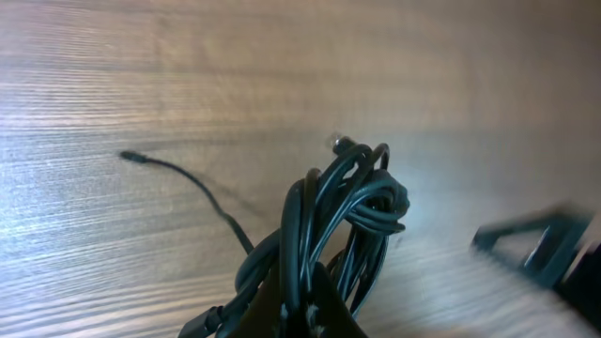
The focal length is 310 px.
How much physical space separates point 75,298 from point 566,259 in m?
0.348

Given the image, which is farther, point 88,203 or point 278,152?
point 278,152

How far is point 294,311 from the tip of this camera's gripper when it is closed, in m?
0.022

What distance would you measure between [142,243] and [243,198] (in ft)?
0.278

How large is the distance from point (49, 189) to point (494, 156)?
46.1 cm

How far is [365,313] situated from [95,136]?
0.911 ft

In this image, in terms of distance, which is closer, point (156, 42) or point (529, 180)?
point (156, 42)

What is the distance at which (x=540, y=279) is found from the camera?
0.718ft

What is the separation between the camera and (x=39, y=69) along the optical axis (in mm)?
224

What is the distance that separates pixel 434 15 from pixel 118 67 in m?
0.366

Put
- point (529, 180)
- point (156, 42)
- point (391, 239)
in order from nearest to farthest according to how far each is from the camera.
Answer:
point (156, 42) → point (391, 239) → point (529, 180)

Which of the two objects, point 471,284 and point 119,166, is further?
point 471,284

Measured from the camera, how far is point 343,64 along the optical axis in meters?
0.323

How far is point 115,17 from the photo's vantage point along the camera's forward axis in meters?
0.248

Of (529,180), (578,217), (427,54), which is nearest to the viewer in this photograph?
(578,217)

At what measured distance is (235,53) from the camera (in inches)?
11.07

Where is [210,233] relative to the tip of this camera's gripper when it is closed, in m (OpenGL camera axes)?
(-0.073, -0.018, -0.154)

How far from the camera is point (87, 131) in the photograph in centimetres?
22.9

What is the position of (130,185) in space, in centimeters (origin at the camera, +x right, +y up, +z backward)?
(-13.1, -1.2, -23.4)

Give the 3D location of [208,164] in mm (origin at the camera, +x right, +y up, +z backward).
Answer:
(-78, 4, -257)

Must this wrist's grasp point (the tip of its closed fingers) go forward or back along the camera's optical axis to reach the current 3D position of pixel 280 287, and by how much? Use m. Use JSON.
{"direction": "back", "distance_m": 0.021}

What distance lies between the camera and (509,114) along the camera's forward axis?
1.343 ft

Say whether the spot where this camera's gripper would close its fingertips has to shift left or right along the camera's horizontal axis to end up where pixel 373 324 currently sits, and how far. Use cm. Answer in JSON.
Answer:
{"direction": "right", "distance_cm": 7.0}

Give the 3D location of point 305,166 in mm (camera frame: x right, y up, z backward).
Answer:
(4, 3, -289)

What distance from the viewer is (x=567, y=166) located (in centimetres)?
44.0

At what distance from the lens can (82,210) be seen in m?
0.220

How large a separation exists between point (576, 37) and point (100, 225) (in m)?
0.715
